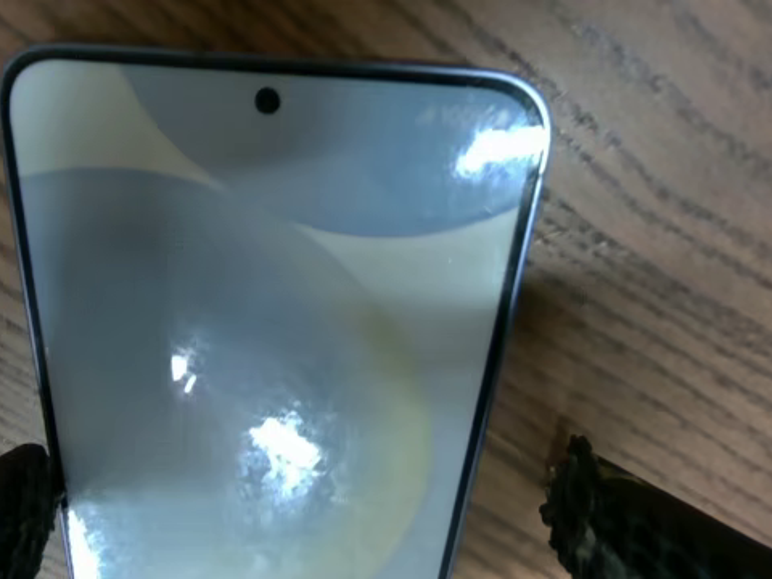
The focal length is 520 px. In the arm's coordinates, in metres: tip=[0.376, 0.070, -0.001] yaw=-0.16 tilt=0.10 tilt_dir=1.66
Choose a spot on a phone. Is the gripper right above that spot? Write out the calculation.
Phone: pixel (274, 206)
Spot straight below the gripper: (308, 471)
Error right in the picture ≈ -0.005 m
Error up in the picture ≈ 0.049 m
Picture right, in the arm's axes = (cos(yaw), sin(yaw)) = (cos(-0.16), sin(-0.16)) = (0.987, -0.159)
Picture up, in the arm's axes = (-sin(yaw), cos(yaw)) = (0.159, 0.987)
Move = error right * picture right + error up * picture up = -0.005 * (0.987, -0.159) + 0.049 * (0.159, 0.987) = (0.003, 0.049) m
Goal = tip + move = (0.376, 0.070) + (0.003, 0.049) = (0.379, 0.119) m
Length of the move = sqrt(0.003^2 + 0.049^2) = 0.049 m
Lined up (within 0.02 m)? 0.049 >= 0.02, so no
